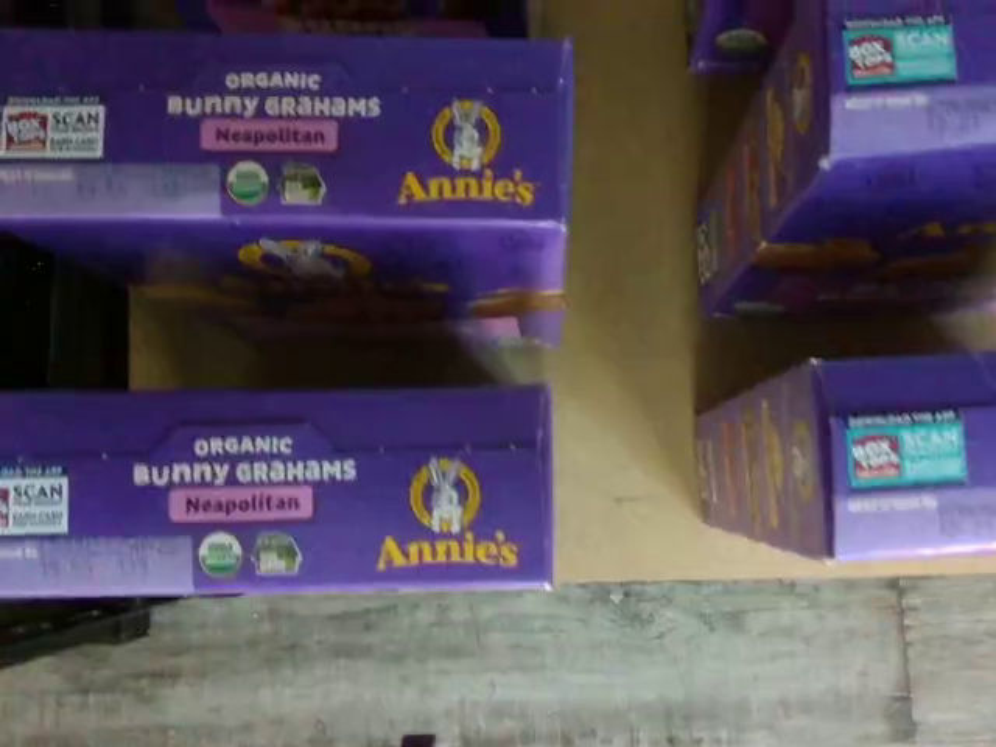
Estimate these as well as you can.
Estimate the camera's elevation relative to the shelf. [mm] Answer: 409
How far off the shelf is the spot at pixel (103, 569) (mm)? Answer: 200
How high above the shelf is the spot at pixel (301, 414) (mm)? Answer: 201
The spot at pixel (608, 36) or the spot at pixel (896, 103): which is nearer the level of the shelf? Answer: spot at pixel (608, 36)
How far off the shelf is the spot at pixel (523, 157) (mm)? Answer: 202
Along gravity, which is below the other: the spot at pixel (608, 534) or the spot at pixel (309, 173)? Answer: spot at pixel (608, 534)
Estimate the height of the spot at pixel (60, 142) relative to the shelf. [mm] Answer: 202
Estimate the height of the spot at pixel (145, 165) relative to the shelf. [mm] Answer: 202
